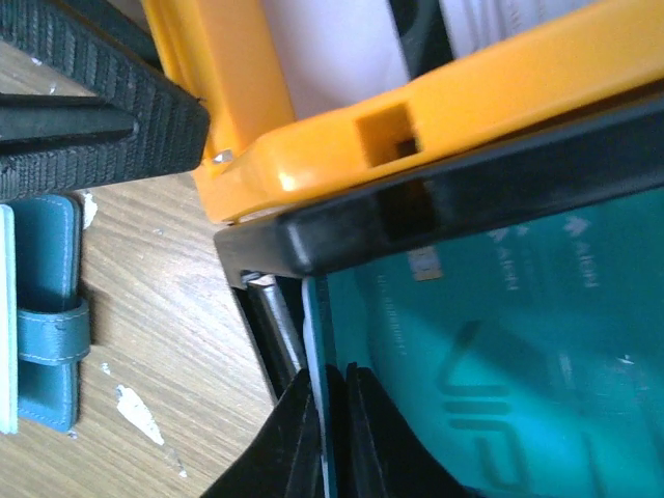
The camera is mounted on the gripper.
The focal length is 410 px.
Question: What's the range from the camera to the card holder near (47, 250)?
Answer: roughly 0.157m

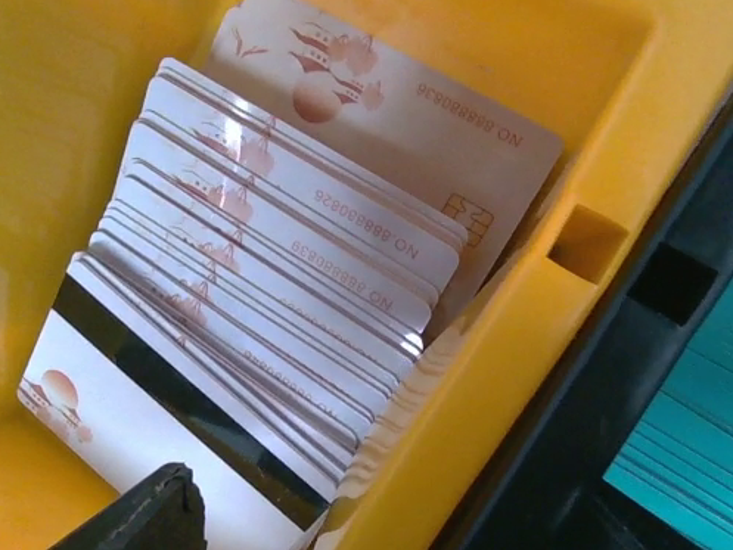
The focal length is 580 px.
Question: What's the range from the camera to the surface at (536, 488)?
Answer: roughly 0.071m

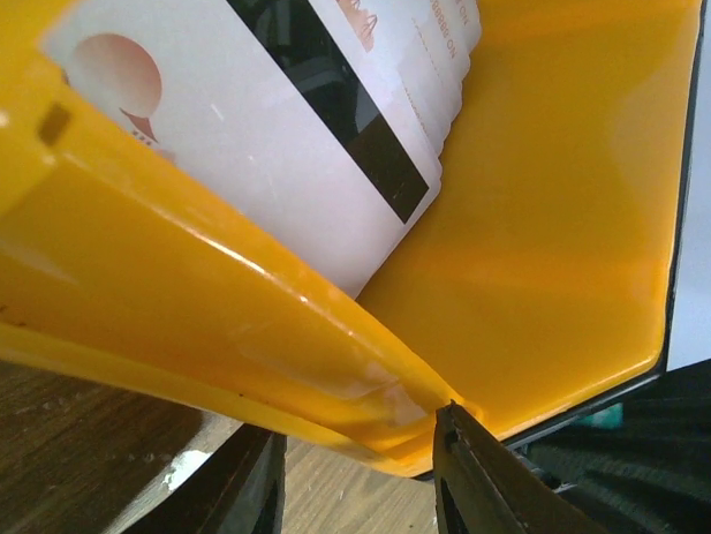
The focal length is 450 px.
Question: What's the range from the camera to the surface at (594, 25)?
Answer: roughly 0.143m

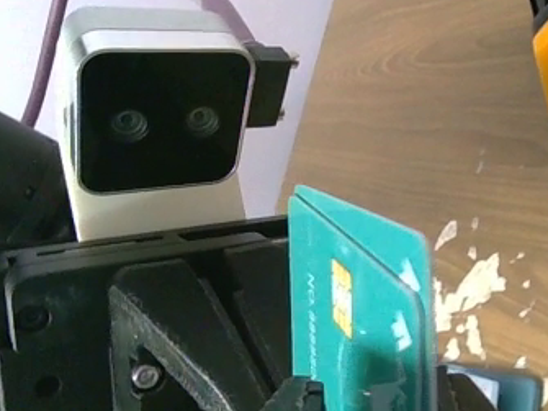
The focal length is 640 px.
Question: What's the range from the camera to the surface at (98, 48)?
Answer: roughly 0.148m

